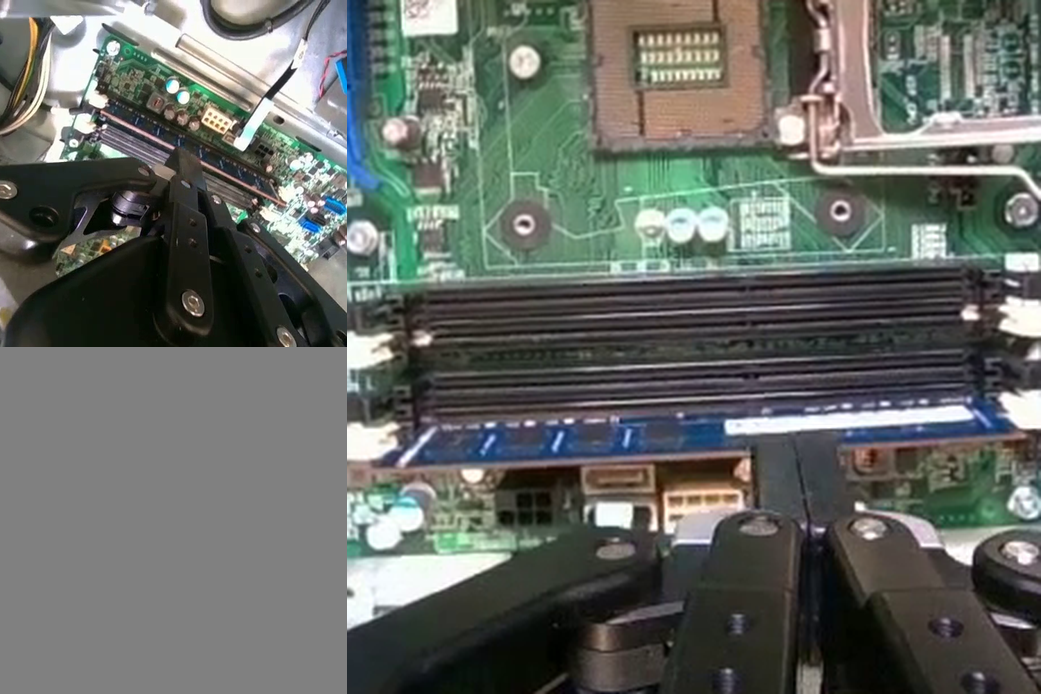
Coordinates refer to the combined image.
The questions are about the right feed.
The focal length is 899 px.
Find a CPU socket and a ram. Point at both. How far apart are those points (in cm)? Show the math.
CPU socket: at (677, 58), depth: about 20.9 cm
Ram: at (572, 436), depth: about 19.8 cm
Difference in the image plane: about 8.9 cm
Depth difference = 20.9 - 19.8 = 1.1 cm
Straight-line distance = sqrt(difference in the image plane^2 + depth difference^2) = sqrt(8.9^2 + 1.1^2) = 9.0 cm
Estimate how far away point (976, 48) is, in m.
0.211
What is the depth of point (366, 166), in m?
0.205
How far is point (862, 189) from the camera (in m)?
0.213
